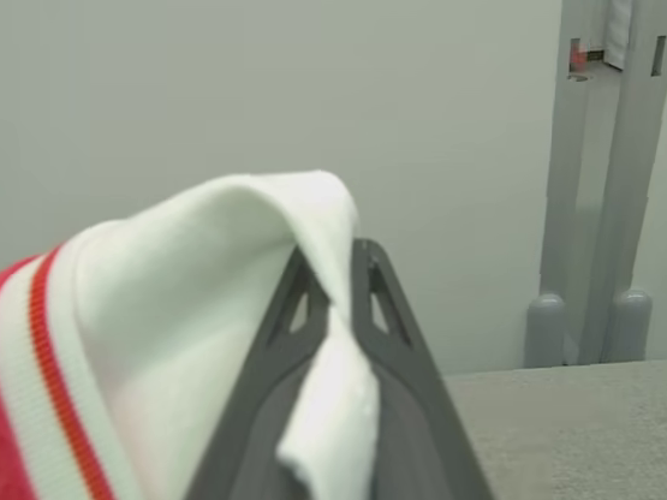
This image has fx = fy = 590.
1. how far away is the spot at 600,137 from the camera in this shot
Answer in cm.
52.1 cm
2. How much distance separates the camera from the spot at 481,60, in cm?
48.4 cm
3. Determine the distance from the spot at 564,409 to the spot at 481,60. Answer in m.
0.296 m
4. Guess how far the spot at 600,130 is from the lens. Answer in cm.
51.7 cm
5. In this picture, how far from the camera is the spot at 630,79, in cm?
49.3 cm
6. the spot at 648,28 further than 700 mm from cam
no
